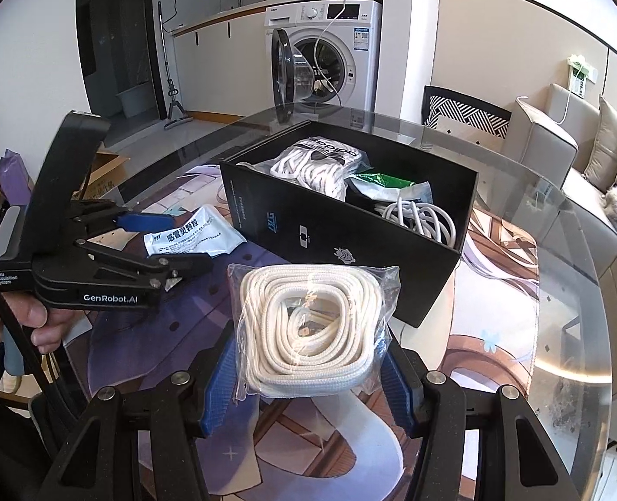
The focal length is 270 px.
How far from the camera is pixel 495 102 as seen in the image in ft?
3.486

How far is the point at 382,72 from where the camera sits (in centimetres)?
94.9

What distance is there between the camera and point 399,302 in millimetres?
166

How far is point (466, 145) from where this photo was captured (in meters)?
0.458

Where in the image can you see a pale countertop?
[251, 7]

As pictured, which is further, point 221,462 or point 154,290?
point 154,290

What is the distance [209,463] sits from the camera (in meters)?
0.106

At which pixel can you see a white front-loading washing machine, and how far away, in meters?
(338, 46), 0.933 meters

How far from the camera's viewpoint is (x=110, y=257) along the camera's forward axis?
0.133 m

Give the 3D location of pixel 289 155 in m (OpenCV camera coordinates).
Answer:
(-0.015, -0.074, 0.197)

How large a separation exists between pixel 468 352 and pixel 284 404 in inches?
5.11

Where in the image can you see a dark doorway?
(117,38)

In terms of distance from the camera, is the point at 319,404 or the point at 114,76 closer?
the point at 319,404

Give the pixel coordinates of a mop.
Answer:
(171, 91)

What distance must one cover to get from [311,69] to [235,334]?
1.153 meters

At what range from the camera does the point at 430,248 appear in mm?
128

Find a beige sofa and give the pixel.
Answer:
[555,143]

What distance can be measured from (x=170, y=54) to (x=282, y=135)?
2.357m

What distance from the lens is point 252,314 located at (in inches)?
4.43

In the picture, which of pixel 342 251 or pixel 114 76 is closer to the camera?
pixel 342 251

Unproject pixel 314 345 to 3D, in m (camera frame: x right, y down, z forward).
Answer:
(0.002, 0.038, 0.101)

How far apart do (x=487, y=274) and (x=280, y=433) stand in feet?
0.696
